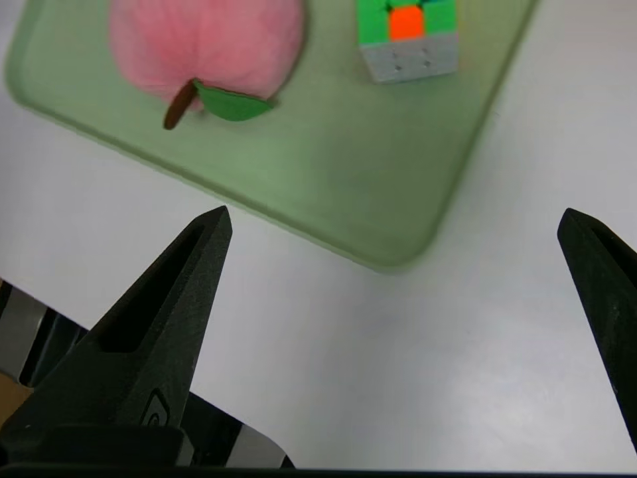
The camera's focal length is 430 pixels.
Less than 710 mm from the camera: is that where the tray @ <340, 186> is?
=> Yes.
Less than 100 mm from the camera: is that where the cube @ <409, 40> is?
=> No.
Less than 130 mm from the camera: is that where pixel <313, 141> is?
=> No.
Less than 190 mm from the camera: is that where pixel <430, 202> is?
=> No.
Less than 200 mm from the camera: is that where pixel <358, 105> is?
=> No.
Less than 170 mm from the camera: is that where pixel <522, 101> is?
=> No.
